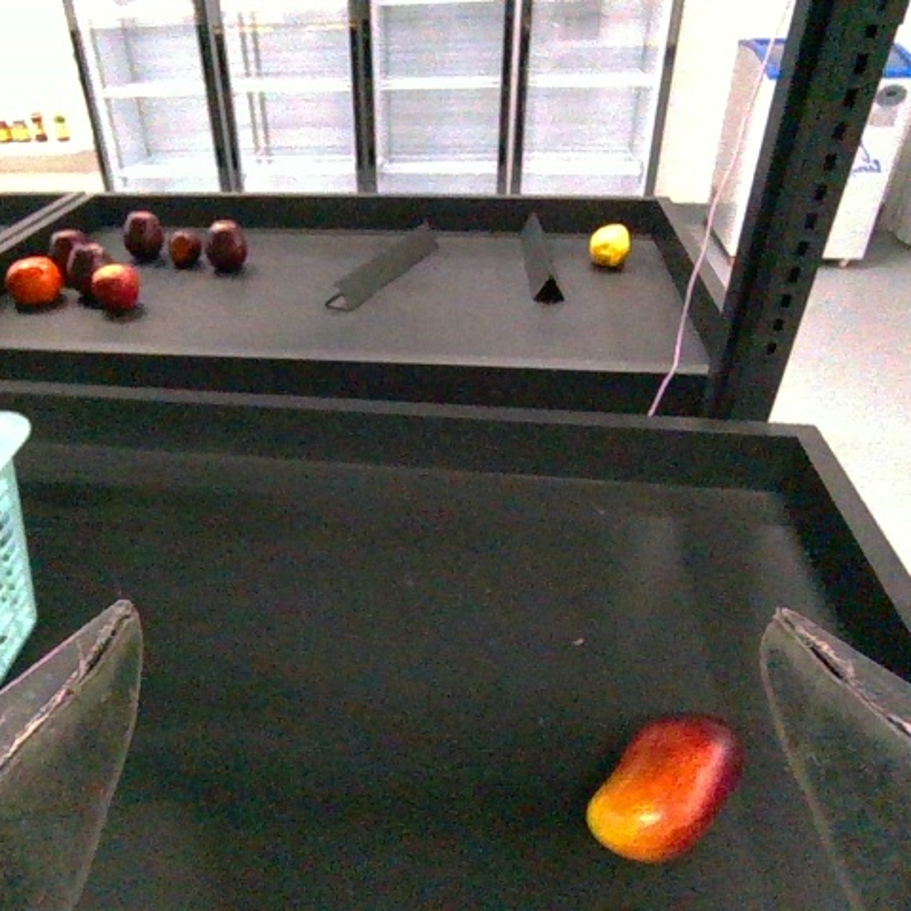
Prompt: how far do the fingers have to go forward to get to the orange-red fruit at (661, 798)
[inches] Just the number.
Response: 8.3

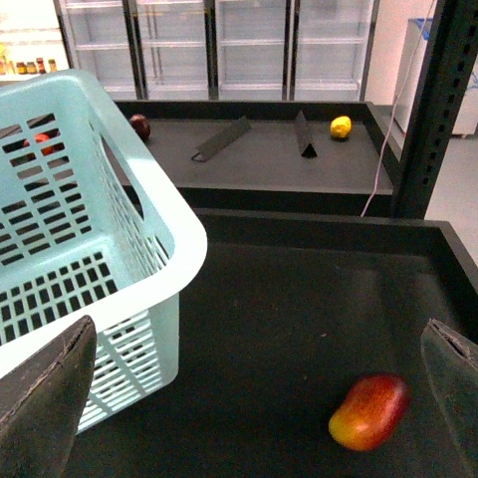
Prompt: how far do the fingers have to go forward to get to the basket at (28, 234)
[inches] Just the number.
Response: 12.2

